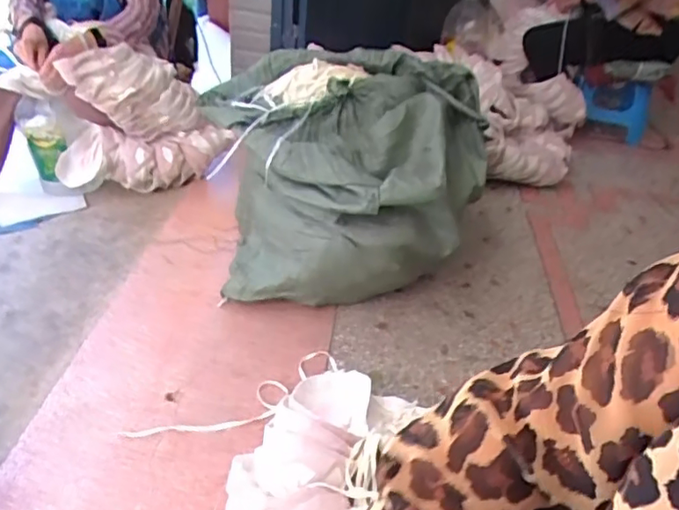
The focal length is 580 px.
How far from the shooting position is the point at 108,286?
1.402 m

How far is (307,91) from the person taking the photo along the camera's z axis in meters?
1.372

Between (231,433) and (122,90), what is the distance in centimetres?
94.0

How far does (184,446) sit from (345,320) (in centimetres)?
47.2

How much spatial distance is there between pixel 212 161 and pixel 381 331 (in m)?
0.834

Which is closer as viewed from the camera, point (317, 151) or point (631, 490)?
point (631, 490)

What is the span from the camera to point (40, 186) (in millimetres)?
1688

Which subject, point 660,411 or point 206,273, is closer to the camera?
point 660,411

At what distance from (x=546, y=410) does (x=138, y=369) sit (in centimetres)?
100.7

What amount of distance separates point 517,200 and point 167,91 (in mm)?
1151

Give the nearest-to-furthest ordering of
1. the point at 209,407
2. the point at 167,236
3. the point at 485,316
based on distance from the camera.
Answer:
the point at 209,407 < the point at 485,316 < the point at 167,236

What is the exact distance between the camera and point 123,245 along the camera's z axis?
5.059 ft

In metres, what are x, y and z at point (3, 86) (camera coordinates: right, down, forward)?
(-0.874, -0.438, 1.497)

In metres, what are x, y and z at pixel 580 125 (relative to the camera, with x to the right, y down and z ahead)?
(0.978, -0.525, 2.334)

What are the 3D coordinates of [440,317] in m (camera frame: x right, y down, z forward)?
(0.244, 0.153, 1.398)

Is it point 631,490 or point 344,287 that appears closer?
point 631,490

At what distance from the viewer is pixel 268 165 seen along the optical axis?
1.228 m

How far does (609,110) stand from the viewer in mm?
2344

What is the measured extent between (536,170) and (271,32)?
102.4 cm

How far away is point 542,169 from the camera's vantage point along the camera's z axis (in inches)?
79.25

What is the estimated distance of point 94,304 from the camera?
135.1 cm

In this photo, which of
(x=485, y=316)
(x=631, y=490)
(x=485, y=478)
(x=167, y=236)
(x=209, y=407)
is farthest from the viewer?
(x=167, y=236)

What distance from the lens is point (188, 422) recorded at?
1.077 m
